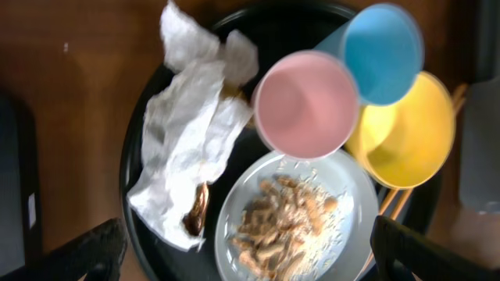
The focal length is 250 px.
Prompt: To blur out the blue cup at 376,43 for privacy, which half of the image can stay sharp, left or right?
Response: Left

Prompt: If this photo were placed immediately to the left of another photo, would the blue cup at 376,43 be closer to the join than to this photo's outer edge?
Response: Yes

